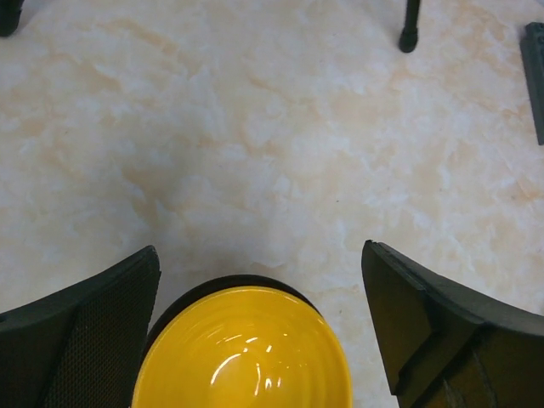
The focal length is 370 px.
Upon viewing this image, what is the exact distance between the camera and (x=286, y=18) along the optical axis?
1.113 feet

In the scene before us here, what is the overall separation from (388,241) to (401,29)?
0.223 metres

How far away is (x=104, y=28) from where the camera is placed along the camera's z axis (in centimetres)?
28.3

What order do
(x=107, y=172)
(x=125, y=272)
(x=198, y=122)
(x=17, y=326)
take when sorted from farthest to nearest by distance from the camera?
(x=198, y=122), (x=107, y=172), (x=125, y=272), (x=17, y=326)

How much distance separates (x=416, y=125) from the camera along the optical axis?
0.374 meters

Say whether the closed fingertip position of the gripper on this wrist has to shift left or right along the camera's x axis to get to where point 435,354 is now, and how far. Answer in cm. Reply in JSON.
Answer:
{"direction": "right", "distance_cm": 4.2}

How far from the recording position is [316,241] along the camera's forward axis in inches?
12.57

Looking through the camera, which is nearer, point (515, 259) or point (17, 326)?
point (17, 326)

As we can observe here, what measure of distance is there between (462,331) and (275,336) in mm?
182

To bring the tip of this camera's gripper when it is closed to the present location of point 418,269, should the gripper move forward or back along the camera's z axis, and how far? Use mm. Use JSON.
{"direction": "back", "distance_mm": 38}

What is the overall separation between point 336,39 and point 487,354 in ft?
1.126

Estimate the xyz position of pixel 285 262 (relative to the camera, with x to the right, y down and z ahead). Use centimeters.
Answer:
(1.1, 4.9, 30.7)

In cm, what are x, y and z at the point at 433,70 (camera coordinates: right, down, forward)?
(17.1, -14.1, 39.1)

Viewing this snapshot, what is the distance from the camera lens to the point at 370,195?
34.4 centimetres

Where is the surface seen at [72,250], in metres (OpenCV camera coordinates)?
(-0.141, 0.033, 0.255)

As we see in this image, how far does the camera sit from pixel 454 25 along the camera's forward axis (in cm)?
41.1

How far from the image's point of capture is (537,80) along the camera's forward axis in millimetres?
426

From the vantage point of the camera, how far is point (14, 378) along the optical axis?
0.060m

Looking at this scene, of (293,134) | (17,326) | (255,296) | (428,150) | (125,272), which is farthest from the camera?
(428,150)

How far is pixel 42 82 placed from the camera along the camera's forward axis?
0.862 feet

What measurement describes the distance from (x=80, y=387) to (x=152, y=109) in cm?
24.1

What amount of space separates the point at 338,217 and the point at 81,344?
269mm

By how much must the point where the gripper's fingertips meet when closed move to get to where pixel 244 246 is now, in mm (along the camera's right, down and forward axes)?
(-20, 15, 148)

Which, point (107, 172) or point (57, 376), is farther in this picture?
point (107, 172)

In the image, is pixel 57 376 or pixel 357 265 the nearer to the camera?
pixel 57 376

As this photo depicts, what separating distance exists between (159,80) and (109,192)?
0.323ft

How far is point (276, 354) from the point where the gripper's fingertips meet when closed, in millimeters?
129
